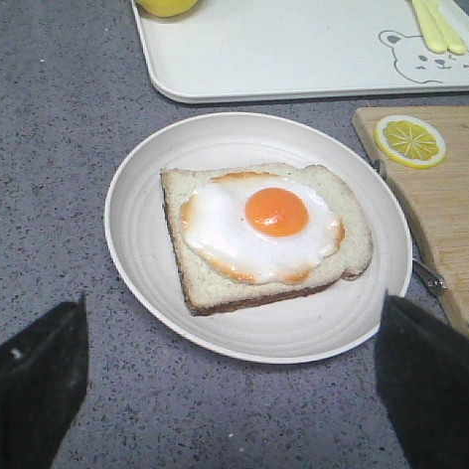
Give me the width of the round white plate, please. Say it as you would aloud.

Twenty centimetres.

